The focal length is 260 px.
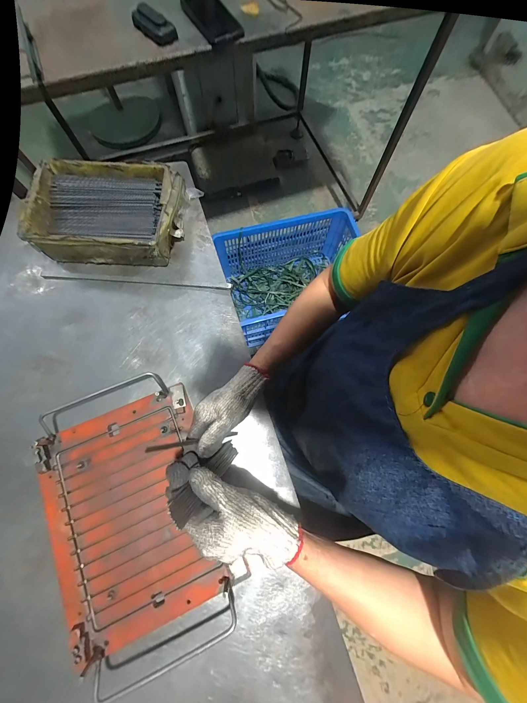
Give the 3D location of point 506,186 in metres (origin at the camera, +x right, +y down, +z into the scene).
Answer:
(0.164, -0.111, 0.173)

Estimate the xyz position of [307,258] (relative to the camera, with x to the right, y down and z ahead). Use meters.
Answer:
(0.222, -0.467, 1.293)

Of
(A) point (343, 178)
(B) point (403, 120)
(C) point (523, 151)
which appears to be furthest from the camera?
(A) point (343, 178)

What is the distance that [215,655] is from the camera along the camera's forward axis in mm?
351

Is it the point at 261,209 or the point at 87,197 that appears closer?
the point at 87,197

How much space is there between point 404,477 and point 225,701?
408 mm

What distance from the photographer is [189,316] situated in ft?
1.61

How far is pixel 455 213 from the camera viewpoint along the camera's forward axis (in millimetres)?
202

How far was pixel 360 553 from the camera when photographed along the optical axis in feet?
0.99

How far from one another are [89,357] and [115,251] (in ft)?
0.65

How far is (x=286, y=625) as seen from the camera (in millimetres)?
364

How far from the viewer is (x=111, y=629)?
349mm

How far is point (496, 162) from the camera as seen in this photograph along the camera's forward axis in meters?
0.18

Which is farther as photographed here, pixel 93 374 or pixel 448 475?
pixel 93 374

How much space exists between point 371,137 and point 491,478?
82.07 inches

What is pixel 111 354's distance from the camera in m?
0.47

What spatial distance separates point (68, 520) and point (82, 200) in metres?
0.57

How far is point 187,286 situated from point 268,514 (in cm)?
40.6

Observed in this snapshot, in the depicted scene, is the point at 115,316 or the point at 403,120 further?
the point at 403,120

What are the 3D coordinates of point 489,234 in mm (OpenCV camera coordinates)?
(160, -83, 182)

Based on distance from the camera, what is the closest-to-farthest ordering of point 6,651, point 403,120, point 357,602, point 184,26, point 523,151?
point 523,151
point 357,602
point 6,651
point 184,26
point 403,120

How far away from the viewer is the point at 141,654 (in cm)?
34.9

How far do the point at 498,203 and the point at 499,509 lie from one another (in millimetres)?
205
